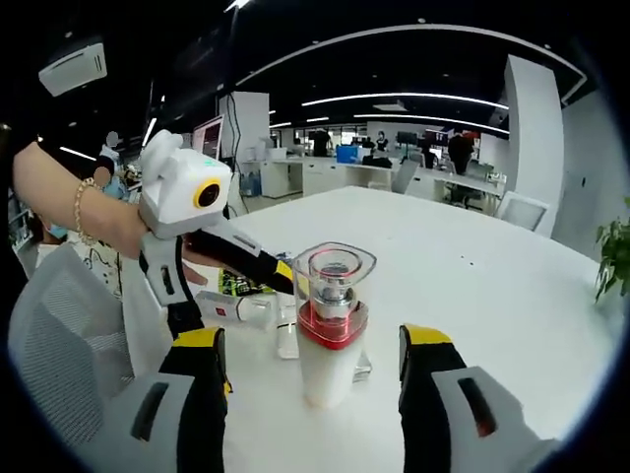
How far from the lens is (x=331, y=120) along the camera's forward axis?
5196 mm

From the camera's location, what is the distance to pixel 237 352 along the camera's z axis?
0.225m

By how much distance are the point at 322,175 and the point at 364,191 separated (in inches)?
76.74

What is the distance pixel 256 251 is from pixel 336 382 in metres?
0.149

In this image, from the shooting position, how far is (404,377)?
0.224ft

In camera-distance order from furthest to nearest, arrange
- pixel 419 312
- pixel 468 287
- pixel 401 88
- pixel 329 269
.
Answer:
pixel 401 88 → pixel 468 287 → pixel 419 312 → pixel 329 269

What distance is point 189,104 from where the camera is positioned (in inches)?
22.21

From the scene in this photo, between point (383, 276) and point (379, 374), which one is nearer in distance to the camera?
point (379, 374)

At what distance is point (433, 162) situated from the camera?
3.250 m

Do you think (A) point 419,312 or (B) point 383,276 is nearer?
(A) point 419,312

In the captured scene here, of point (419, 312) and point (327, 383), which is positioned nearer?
point (327, 383)

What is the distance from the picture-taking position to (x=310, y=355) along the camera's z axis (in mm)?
121

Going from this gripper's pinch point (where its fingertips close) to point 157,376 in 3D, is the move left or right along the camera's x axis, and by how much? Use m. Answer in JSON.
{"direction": "left", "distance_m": 0.073}

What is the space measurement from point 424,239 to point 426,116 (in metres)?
5.976

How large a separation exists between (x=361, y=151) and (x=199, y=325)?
3148mm

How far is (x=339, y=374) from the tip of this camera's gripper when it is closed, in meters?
0.041

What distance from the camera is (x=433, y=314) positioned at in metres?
0.267

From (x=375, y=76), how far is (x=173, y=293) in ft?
15.964

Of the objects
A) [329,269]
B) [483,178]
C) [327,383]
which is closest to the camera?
[329,269]

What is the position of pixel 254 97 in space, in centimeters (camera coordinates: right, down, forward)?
(-139.3, -341.7, 410.9)

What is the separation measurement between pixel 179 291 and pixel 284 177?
3938 millimetres

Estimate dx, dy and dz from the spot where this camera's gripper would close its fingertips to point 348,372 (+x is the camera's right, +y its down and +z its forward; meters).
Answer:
(0.016, 0.046, 0.002)

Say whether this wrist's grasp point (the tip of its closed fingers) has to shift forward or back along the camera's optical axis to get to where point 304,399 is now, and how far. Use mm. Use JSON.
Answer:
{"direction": "forward", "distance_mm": 41}

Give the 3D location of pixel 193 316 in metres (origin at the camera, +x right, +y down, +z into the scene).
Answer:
(-0.085, 0.057, 0.125)

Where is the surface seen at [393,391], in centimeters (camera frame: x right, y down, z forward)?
(8.9, 16.8, 16.7)

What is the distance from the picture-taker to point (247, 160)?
4.060m

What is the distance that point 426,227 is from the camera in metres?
0.590
